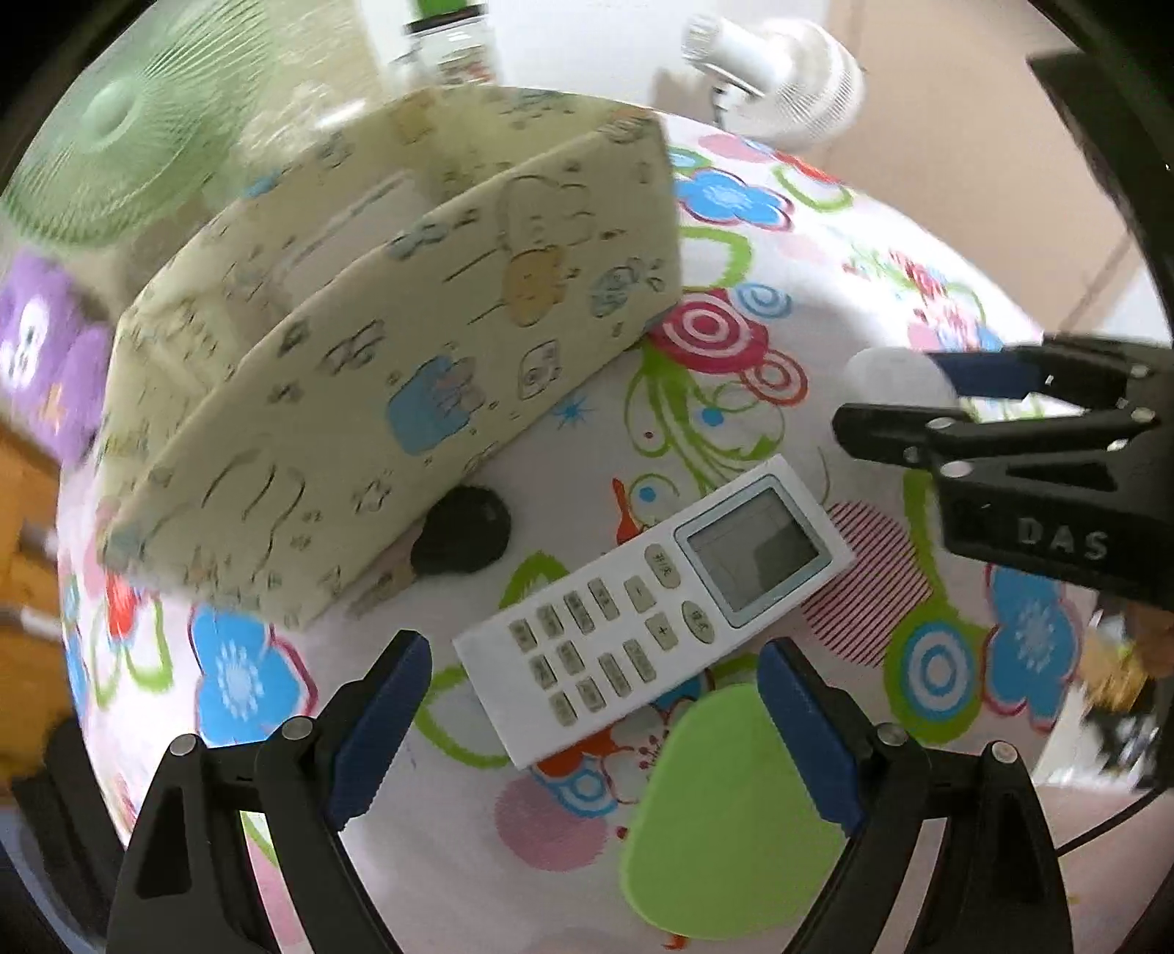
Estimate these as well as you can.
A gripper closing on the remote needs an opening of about 1.7 inches.
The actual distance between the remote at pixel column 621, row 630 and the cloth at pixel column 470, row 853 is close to 3.8 inches.
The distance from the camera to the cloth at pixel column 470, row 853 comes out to 4.6 inches.
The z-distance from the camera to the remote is 4.9 inches.
